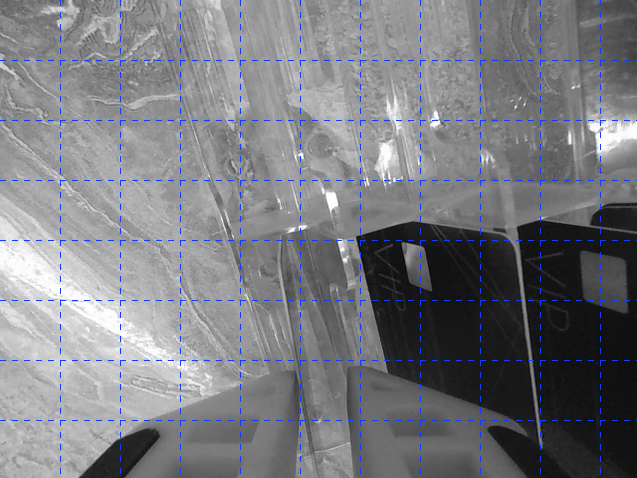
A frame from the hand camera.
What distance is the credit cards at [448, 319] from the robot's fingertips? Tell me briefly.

1.3 in from the fingertips.

